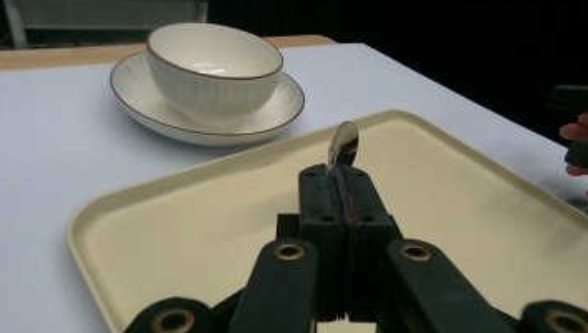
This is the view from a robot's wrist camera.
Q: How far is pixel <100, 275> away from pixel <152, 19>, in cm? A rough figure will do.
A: roughly 171 cm
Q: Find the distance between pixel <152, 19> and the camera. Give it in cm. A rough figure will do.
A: It's 165 cm away.
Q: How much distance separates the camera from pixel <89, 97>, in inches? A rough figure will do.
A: It's roughly 14 in from the lens.
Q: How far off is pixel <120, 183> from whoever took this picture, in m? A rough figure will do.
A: That's 0.26 m.
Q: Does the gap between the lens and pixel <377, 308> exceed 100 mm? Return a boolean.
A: false
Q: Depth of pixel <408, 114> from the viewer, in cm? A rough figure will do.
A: 43 cm, roughly.
